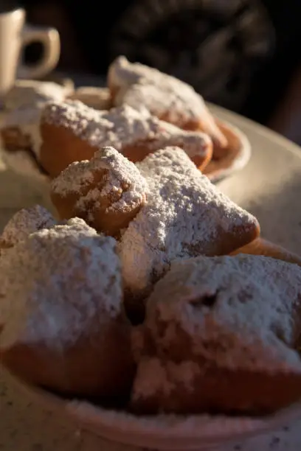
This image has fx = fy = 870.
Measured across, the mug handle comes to 1.2 inches.
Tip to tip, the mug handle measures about 1.8 inches.
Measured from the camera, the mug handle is 28.6 inches away.
